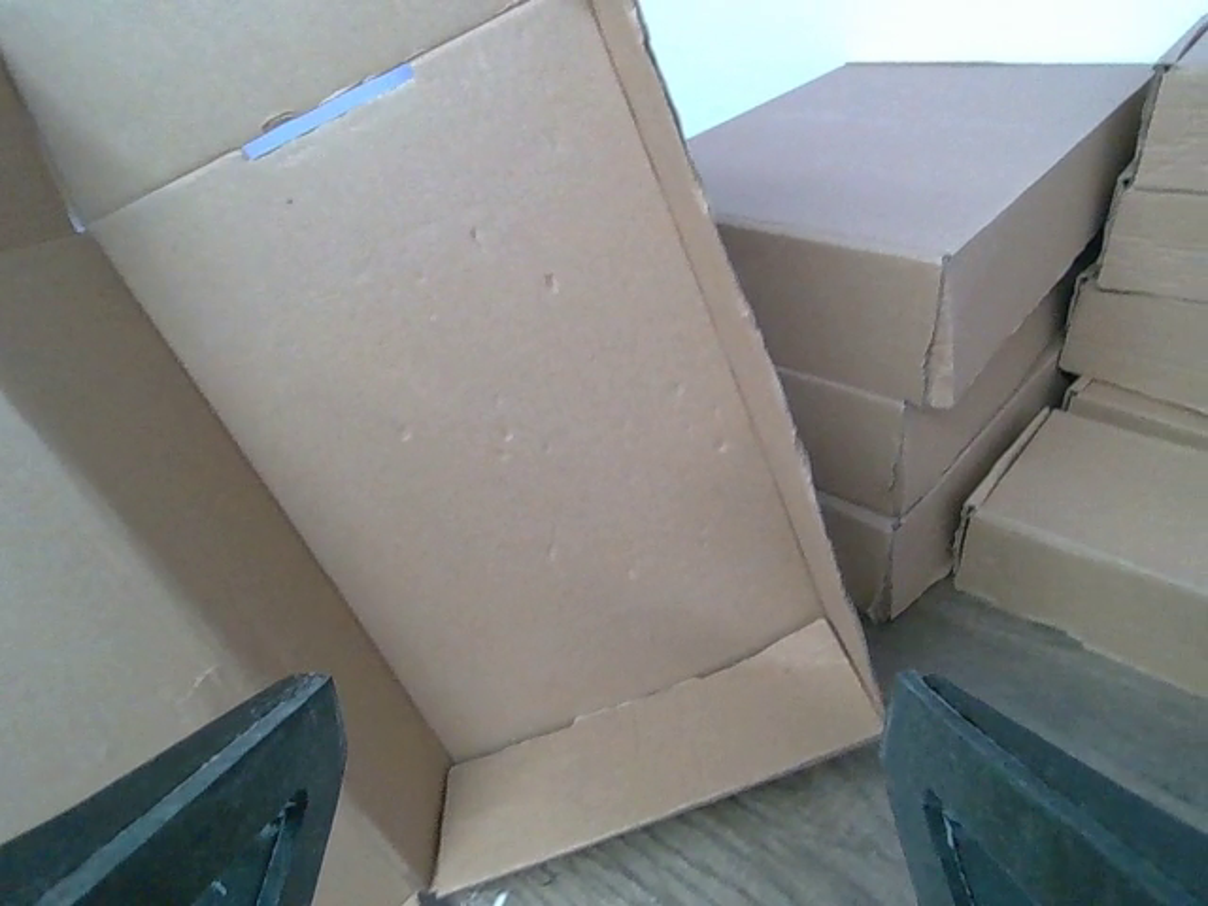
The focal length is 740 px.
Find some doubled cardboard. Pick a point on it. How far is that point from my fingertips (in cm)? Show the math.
Where the fingertips would meet: at (612, 718), depth: about 9.5 cm
Doubled cardboard: at (1139, 340), depth: about 36.8 cm
Ahead = object depth - fingertip depth = 36.8 - 9.5 = 27.3 cm
Right of the fingertips: about 27.0 cm
Down from the fingertips: about -9.1 cm
Total distance = sqrt(ahead^2 + right^2 + down^2) = sqrt(27.3^2 + 27.0^2 + (-9.1)^2) = 39.5 cm
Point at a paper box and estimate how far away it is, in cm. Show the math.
Pixel: (446, 293)
Opposite edges: (242, 446), (725, 262)
Size in pixels = sqrt((725 - 242)^2 + (446 - 262)^2) = 517 px
Real size: about 17.7 cm
Depth = focal length * real size / size in pixels = 740 * 17.7 / 517 = 25.3 cm
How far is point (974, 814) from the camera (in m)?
0.070
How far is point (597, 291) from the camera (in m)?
0.249
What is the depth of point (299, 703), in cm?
8.3
